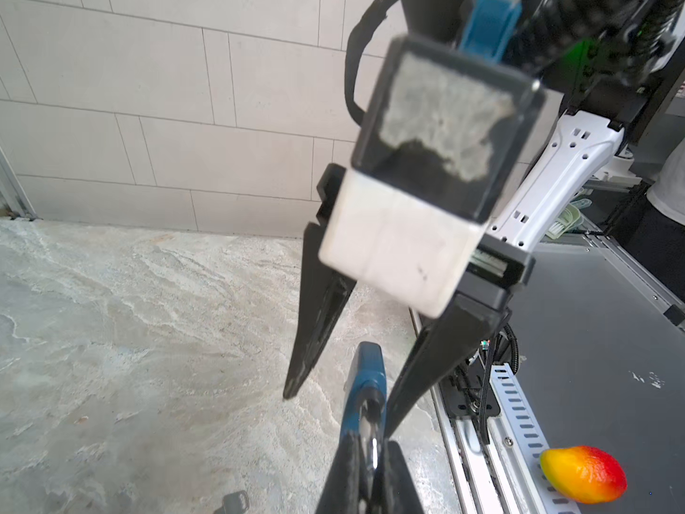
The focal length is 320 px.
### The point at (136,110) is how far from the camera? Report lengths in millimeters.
570 millimeters

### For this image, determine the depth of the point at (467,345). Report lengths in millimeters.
130 millimeters

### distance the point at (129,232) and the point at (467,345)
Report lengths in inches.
25.6 inches

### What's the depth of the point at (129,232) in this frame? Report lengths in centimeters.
60.6 centimeters

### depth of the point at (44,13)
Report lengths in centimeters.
49.2 centimeters

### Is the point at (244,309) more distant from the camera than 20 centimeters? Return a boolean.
True

